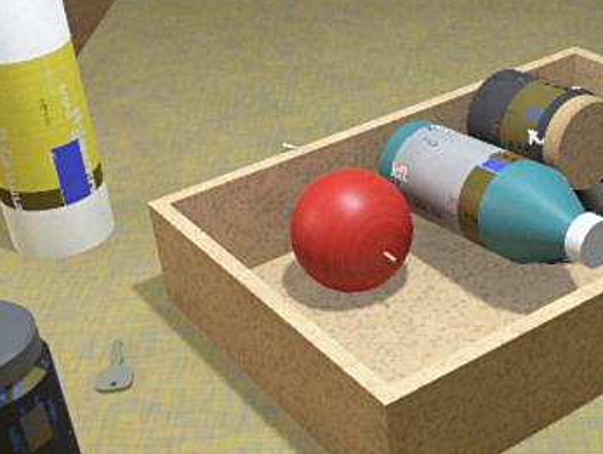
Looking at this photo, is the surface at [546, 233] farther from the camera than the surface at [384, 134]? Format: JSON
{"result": false}
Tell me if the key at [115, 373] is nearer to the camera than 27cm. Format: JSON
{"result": false}
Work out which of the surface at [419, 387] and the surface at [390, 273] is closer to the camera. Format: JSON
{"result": "surface at [419, 387]"}
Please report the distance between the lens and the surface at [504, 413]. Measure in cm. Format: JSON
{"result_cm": 55.2}
